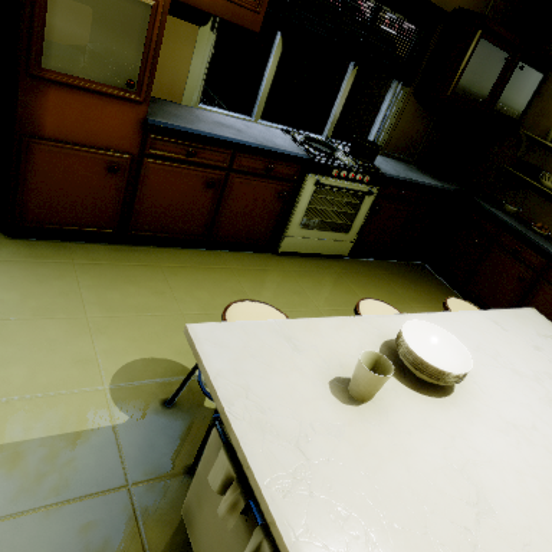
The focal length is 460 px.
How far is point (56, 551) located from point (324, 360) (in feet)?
3.44

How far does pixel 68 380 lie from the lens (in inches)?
85.1

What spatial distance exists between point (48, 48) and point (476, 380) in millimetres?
2765

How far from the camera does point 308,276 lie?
12.0 ft

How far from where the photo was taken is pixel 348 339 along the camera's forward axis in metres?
1.65

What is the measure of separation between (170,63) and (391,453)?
300cm

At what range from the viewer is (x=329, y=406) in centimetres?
134

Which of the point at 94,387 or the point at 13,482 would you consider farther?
the point at 94,387

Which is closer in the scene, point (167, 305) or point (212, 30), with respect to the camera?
point (167, 305)

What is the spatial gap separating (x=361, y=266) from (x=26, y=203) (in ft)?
8.51

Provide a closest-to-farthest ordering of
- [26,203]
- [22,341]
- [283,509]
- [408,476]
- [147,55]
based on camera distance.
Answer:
[283,509], [408,476], [22,341], [147,55], [26,203]

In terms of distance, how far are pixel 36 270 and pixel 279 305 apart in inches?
56.2

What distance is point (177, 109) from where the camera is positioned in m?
3.15

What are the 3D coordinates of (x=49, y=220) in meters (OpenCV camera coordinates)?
(-1.30, -0.32, 2.90)

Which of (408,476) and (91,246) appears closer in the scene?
(408,476)

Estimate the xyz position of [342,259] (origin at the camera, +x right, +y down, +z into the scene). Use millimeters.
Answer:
(635, -150, 4159)

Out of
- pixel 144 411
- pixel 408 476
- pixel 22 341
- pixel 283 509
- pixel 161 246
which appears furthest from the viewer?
pixel 161 246

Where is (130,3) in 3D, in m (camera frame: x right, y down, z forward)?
(-0.83, -1.61, 2.85)

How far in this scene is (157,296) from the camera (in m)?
2.85

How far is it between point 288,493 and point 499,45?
13.5ft

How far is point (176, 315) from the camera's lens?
9.06ft

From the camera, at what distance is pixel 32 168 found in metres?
2.69

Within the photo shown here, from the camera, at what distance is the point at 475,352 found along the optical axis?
1870 millimetres
